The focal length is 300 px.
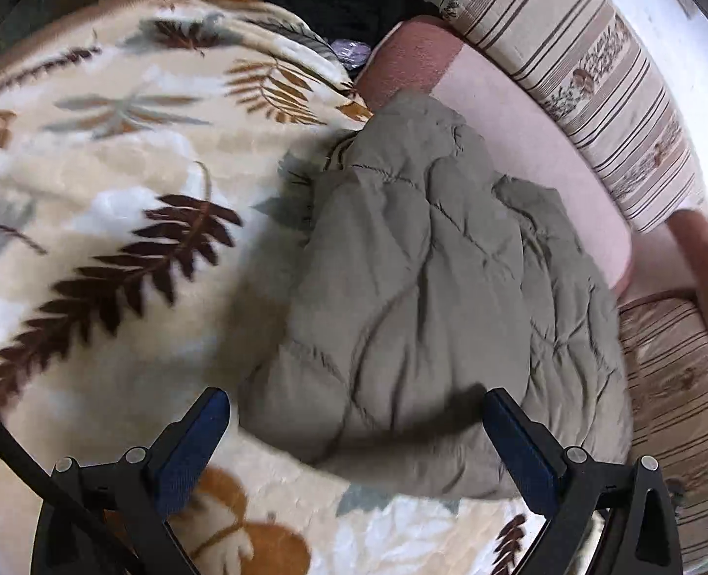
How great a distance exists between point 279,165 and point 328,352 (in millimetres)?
192

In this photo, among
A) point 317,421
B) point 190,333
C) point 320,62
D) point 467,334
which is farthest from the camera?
point 320,62

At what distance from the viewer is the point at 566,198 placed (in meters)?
0.449

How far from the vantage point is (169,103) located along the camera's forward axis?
0.668ft

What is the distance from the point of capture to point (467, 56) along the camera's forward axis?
0.352 meters

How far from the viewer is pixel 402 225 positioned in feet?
0.444

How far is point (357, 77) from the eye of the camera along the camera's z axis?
41.6 centimetres

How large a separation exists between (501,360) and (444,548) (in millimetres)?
165

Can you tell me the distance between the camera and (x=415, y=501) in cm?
16.5

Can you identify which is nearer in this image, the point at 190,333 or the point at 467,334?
the point at 467,334

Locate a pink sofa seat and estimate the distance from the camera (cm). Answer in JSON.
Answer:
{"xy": [529, 138], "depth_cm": 40.2}

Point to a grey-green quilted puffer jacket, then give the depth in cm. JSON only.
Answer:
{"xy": [426, 289], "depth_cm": 12.3}

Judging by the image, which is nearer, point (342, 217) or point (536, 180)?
point (342, 217)

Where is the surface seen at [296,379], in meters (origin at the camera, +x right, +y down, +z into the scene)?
(-0.019, 0.031, 0.098)

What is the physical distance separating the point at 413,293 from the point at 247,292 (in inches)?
3.98

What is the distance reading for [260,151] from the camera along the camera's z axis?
0.229 meters

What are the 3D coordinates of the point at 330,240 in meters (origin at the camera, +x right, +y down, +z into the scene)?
(-0.010, -0.020, 0.124)

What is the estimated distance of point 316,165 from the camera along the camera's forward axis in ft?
0.877

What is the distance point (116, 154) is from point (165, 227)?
0.067 m
